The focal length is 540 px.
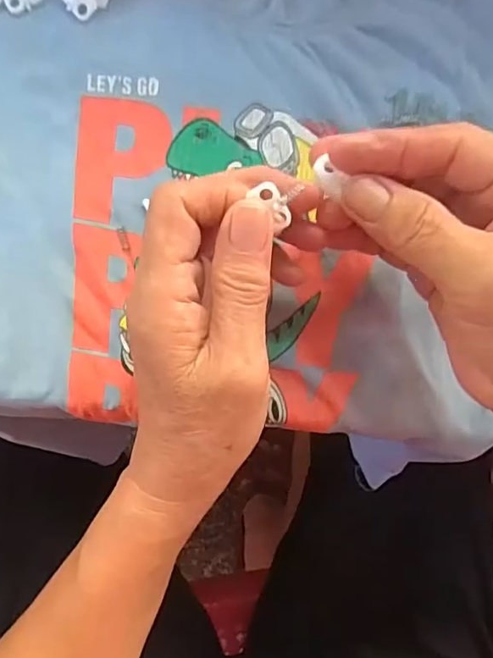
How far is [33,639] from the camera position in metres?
0.235

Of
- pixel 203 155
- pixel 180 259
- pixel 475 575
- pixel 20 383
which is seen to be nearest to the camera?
pixel 180 259

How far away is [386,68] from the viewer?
0.981 feet

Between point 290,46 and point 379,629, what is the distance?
389mm

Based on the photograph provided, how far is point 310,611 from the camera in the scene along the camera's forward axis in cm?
41.4

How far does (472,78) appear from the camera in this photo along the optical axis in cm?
30.3

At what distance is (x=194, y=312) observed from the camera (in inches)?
8.15

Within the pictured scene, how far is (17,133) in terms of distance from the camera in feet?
0.911

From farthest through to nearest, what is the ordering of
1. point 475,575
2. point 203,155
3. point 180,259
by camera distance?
point 475,575 → point 203,155 → point 180,259

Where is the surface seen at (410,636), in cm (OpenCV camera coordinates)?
(12.2, 22.9, 38.0)

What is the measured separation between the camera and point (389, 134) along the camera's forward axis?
218 mm

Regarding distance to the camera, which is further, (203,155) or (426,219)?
(203,155)

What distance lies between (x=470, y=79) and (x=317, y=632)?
38.6 centimetres

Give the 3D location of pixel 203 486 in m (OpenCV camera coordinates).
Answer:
(-0.018, 0.066, 0.218)

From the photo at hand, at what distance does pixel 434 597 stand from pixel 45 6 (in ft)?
1.455

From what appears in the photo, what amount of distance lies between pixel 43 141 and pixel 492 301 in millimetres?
221

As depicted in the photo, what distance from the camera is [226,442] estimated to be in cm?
21.0

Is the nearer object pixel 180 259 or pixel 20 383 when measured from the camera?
pixel 180 259

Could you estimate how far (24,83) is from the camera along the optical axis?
283 mm

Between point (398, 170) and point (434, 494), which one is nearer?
point (398, 170)

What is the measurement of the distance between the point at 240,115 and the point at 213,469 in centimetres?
18.1

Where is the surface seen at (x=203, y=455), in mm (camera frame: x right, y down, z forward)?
(-17, 51, 211)

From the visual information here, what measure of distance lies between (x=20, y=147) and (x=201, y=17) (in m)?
0.112
